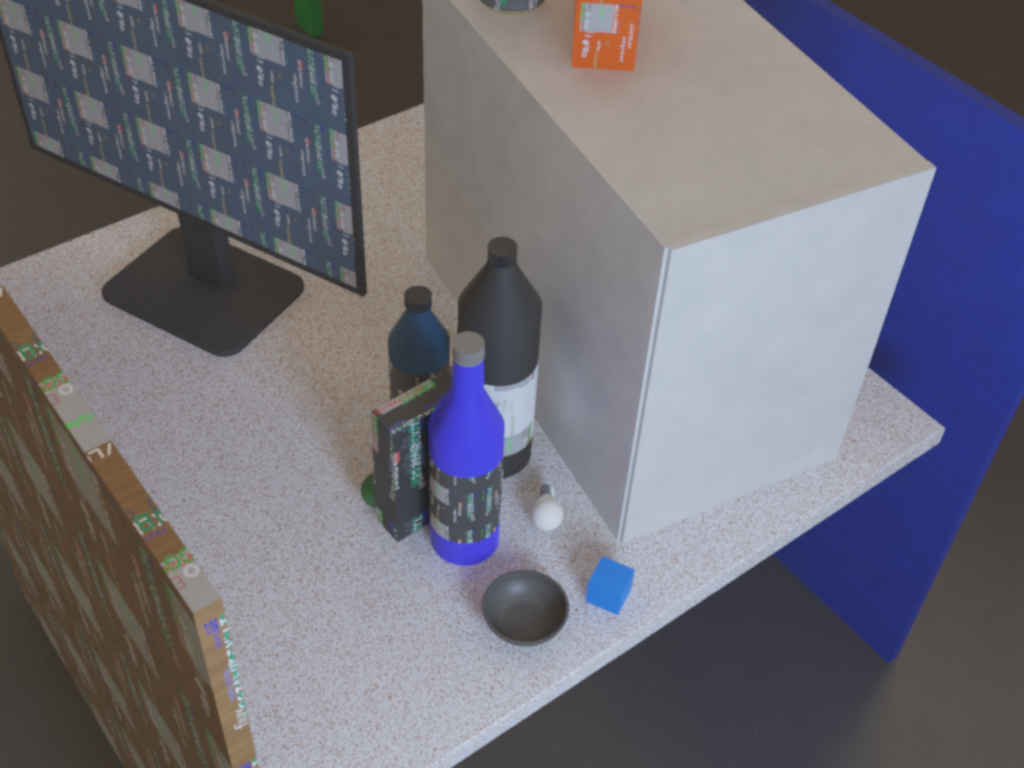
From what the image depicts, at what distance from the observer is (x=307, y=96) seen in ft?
4.345

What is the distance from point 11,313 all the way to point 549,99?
21.46 inches

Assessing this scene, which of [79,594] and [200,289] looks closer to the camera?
[79,594]

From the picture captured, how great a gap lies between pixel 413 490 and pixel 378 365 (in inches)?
10.65

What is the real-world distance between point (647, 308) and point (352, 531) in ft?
1.461

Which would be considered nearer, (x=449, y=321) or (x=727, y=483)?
(x=727, y=483)

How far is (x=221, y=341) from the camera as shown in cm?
159.2

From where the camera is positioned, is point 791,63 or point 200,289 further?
point 200,289

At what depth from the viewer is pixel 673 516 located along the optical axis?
142.8 cm

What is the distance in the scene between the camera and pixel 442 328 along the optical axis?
4.585 ft

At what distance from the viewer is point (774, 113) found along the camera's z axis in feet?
4.123

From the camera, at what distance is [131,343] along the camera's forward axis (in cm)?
159.8

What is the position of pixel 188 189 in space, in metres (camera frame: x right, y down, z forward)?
(-0.386, -0.232, 1.536)

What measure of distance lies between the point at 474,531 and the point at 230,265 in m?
0.535

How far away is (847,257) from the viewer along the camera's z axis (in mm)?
1239

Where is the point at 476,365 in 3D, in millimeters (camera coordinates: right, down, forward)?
(-33, -17, 1199)

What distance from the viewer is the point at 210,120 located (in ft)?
4.697
